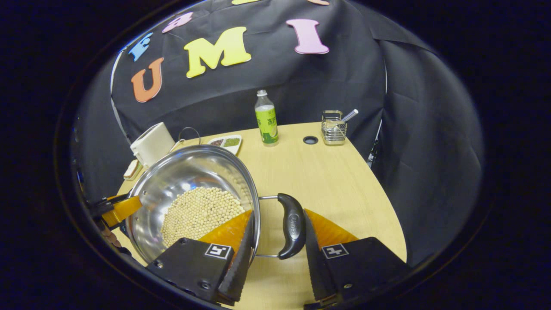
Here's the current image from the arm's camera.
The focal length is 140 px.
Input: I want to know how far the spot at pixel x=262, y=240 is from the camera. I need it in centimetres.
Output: I'd say 23 cm.
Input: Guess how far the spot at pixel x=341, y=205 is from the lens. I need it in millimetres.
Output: Maybe 266 mm.
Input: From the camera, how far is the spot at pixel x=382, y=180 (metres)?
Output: It's about 0.72 m away.
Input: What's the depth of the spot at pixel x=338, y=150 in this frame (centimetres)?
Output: The camera is 42 cm from the spot at pixel x=338, y=150.
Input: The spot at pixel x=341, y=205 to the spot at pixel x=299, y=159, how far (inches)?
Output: The distance is about 8 in.
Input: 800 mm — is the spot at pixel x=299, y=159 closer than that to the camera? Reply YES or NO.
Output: YES
